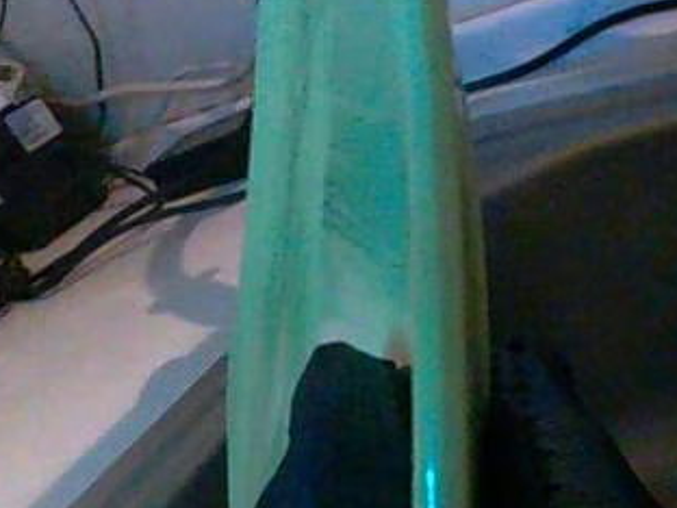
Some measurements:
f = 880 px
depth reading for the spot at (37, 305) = 61 centimeters.
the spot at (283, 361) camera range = 17 centimeters.
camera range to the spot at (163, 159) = 66 centimeters.
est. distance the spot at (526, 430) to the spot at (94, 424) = 35 centimeters.
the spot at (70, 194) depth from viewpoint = 78 centimeters.
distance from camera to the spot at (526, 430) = 7 centimeters.
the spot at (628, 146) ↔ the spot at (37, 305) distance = 41 centimeters.
